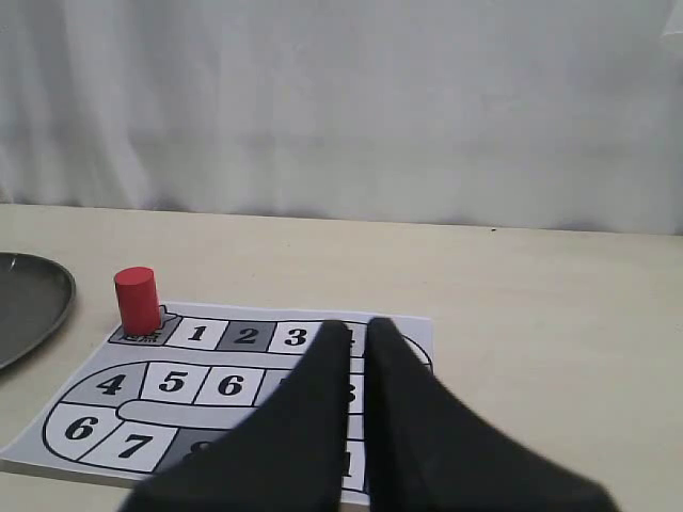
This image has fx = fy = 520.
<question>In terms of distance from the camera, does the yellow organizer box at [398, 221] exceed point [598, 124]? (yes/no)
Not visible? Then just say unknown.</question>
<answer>unknown</answer>
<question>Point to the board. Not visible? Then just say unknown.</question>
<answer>[171, 381]</answer>
